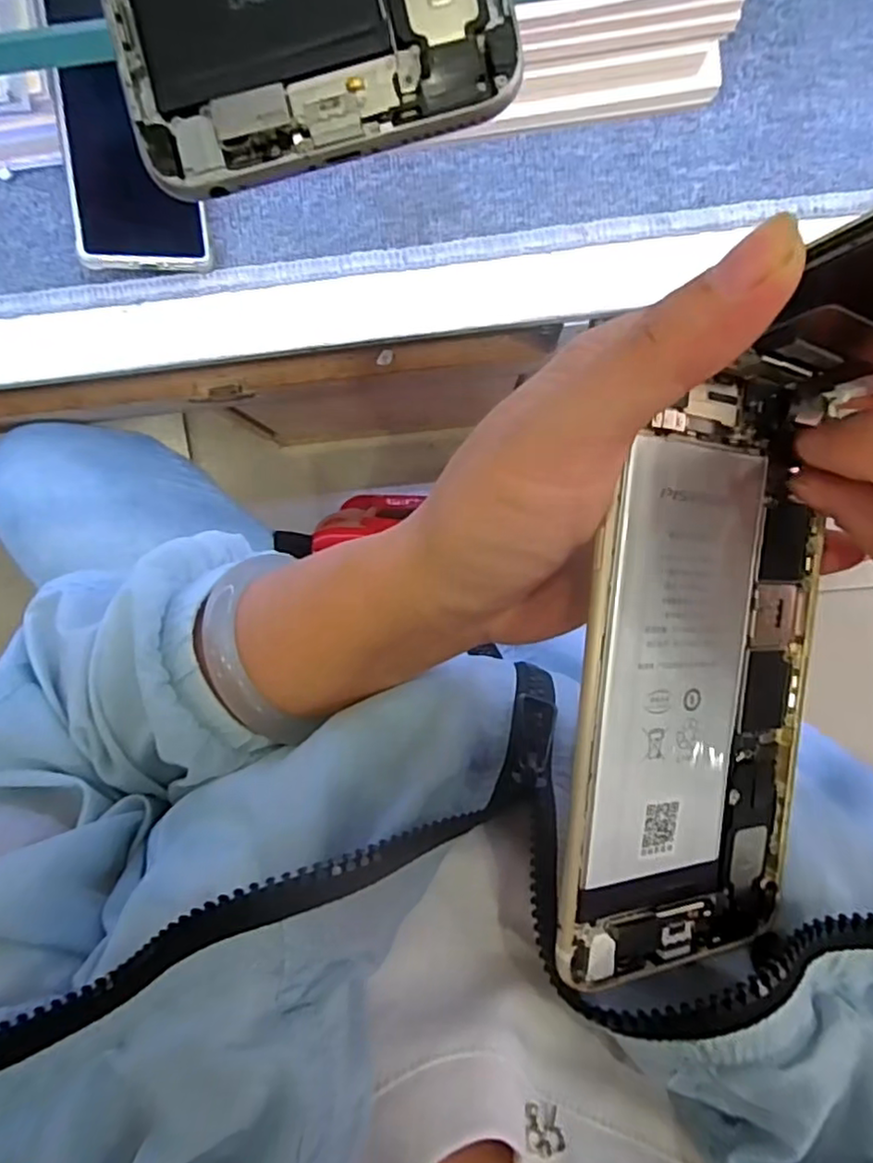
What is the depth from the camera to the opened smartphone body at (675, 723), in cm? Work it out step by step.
Opposite edges: (729, 378), (656, 972)
Real size across the line of sight ≈ 15.6 cm
Size in pixels = √((729 - 656)² + (972 - 378)²) = 598 px
Focal length ≈ 630 px
Distance from the camera = focal length × real size / size in pixels = 630 × 15.6 / 598 = 16.4 cm
